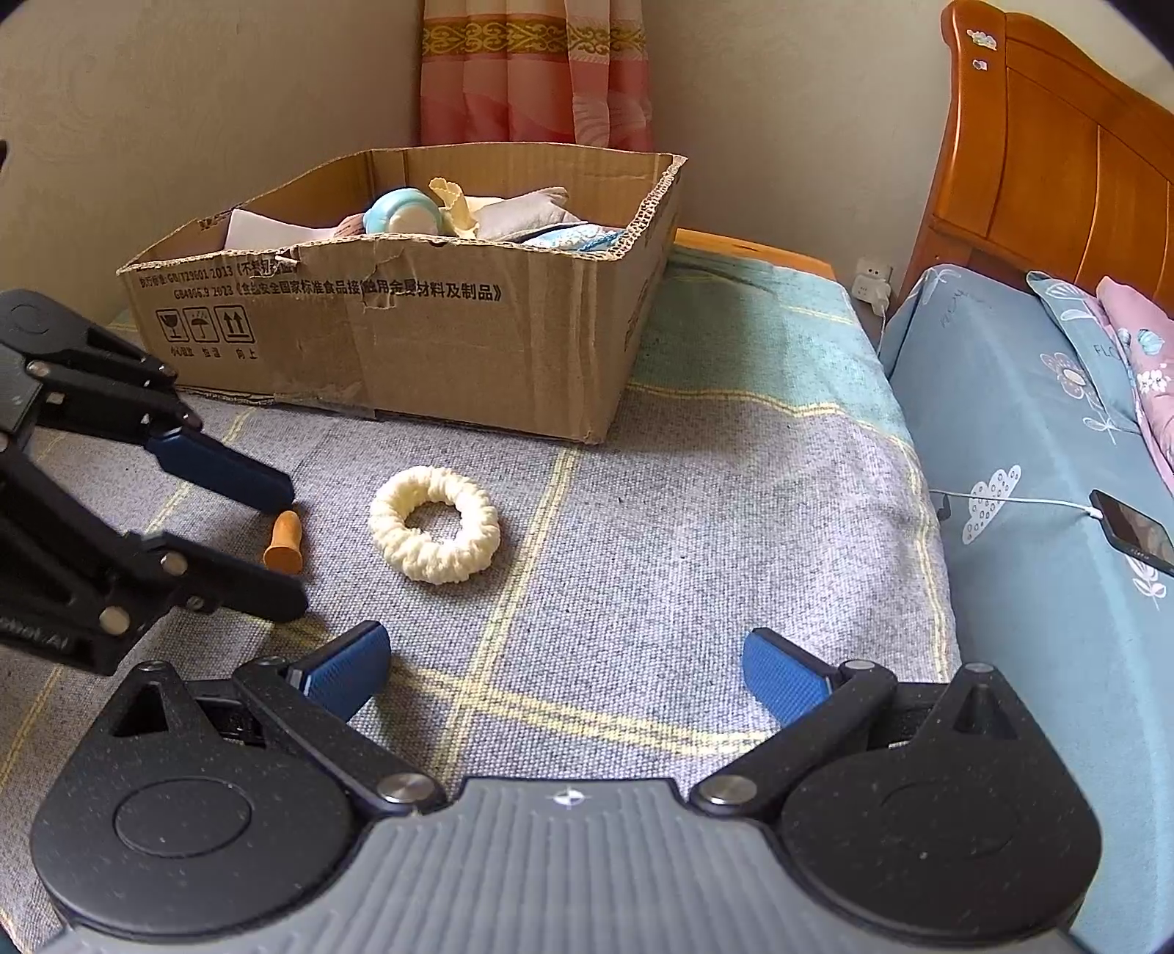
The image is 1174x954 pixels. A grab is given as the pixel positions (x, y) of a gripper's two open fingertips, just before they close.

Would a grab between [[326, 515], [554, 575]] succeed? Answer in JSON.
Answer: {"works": true}

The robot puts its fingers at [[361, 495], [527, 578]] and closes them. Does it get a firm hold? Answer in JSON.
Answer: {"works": true}

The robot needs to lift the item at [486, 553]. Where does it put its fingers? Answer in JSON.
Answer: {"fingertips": [[360, 505], [524, 564]]}

